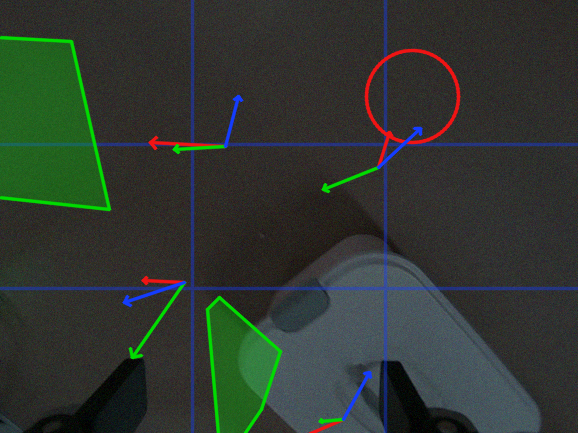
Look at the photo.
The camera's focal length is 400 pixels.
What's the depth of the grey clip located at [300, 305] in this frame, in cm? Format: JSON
{"estimate_cm": 40.7}
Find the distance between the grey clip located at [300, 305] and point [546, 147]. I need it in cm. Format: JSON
{"estimate_cm": 37.2}
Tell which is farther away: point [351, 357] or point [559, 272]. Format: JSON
{"estimate": "point [559, 272]"}
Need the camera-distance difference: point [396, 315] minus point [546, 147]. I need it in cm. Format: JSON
{"estimate_cm": -9.4}
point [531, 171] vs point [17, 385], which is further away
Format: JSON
{"estimate": "point [17, 385]"}
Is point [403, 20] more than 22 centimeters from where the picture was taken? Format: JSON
{"estimate": true}
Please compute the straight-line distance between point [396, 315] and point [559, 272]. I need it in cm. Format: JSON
{"estimate_cm": 30.0}
